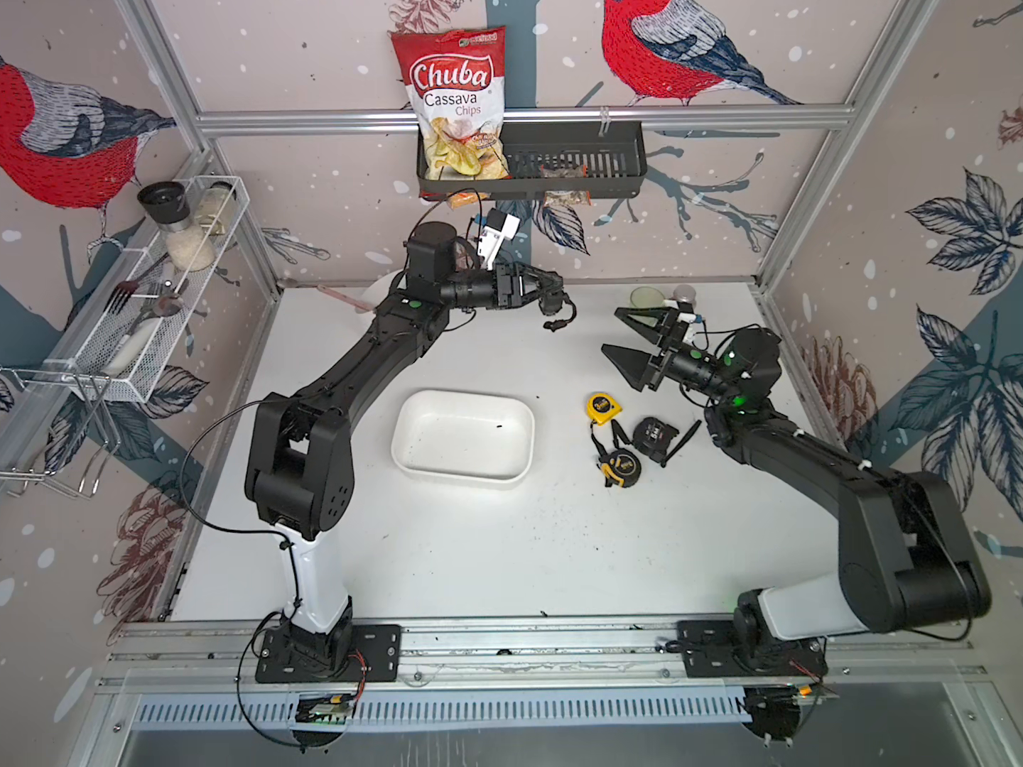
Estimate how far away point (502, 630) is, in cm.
77.8
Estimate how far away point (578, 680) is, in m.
0.73
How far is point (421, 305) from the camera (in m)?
0.68
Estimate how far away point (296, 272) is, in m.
1.25
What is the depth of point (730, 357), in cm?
66.8
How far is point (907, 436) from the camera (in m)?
0.86
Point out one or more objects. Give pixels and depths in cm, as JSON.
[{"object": "white wire rack", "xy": [123, 346], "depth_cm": 70.3}, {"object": "black lid jar", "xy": [189, 249], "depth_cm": 79.2}, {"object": "red cassava chips bag", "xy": [457, 74], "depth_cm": 82.9}, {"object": "metal fork", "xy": [125, 290], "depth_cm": 72.0}, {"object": "pink utensil handle", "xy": [336, 294], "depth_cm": 102.4}, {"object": "metal spoon", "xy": [164, 305], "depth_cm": 71.9}]
